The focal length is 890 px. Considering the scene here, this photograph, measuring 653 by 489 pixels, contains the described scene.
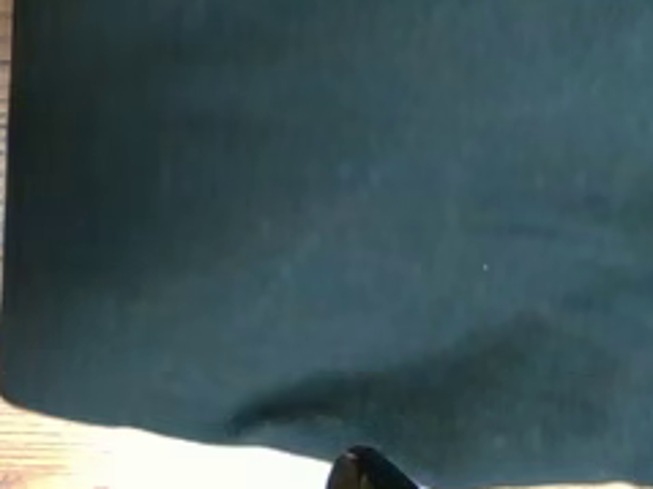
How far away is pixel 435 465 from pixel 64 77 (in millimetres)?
149

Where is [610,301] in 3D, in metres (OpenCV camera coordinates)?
(0.068, 0.013, 0.238)

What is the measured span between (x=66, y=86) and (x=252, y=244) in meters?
0.056

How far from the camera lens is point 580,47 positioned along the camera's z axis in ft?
0.632

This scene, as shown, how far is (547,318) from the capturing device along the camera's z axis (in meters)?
0.238

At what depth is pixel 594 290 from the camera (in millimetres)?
235

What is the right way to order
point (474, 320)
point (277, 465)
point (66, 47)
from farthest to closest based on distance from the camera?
point (277, 465)
point (474, 320)
point (66, 47)

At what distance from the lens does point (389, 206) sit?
20.7 centimetres

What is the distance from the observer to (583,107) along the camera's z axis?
20.1 cm

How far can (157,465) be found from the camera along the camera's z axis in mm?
259

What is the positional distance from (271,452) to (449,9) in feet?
0.455

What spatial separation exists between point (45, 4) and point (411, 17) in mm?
75

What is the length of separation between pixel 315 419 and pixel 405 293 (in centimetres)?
4.5

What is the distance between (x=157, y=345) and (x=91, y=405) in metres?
0.032

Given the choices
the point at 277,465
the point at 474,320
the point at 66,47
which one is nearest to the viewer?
the point at 66,47

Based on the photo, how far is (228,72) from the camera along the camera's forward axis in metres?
0.184

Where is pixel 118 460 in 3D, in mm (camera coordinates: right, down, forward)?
(-61, 62, 256)

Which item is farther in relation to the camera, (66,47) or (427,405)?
(427,405)

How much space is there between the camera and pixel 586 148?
207 mm

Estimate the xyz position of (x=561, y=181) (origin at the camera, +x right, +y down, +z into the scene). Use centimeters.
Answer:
(5.1, -1.5, 21.1)

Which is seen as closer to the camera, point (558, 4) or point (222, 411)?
point (558, 4)

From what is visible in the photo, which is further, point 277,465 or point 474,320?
point 277,465

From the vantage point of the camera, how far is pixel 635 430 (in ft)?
0.869
